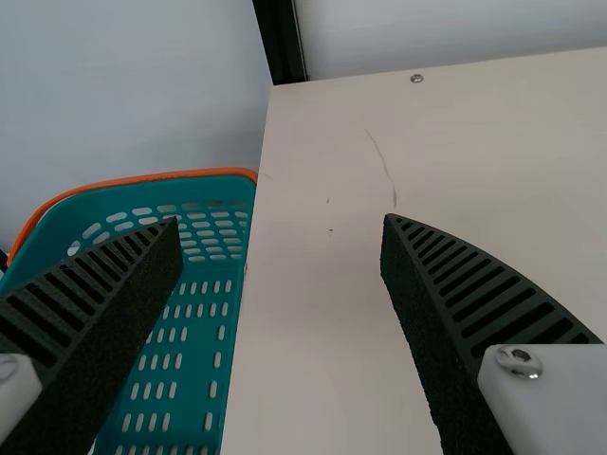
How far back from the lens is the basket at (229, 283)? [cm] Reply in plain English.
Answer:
The estimated depth of the basket at (229, 283) from the camera is 56.1 centimetres.
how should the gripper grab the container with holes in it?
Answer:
pinch it gently by the rim
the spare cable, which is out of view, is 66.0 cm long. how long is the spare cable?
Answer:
the spare cable is 66.0 cm long.
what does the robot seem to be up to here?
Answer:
it's hard to say, but the open gripper is hovering over a table edge and isn't holding anything.
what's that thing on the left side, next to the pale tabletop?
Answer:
it's a teal plastic basket with an orange rim.
